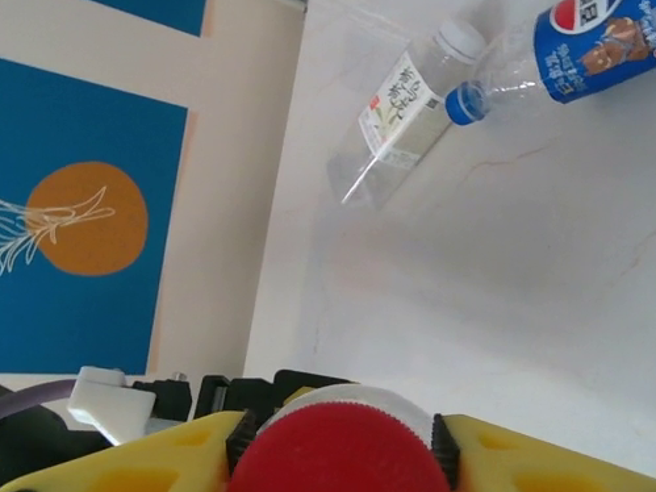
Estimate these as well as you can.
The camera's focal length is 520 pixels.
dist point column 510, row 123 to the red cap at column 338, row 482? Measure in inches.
Approx. 14.9 in
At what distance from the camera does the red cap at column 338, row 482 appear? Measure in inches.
Approx. 2.7 in
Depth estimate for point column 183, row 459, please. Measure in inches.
Approx. 2.8 in
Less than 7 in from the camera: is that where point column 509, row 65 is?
No
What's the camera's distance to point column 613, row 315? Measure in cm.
Approx. 30.6 cm
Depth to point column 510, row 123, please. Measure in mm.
Approx. 397 mm
